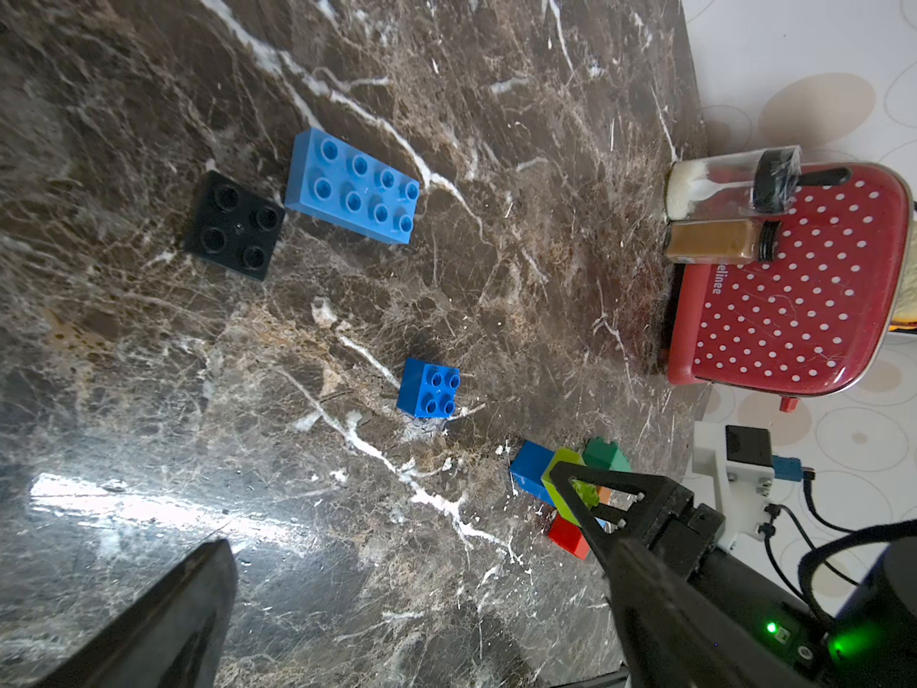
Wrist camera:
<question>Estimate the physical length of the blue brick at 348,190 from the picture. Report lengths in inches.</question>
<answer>My estimate is 2.6 in.</answer>
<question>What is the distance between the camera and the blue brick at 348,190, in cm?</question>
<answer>The camera is 18.3 cm from the blue brick at 348,190.</answer>
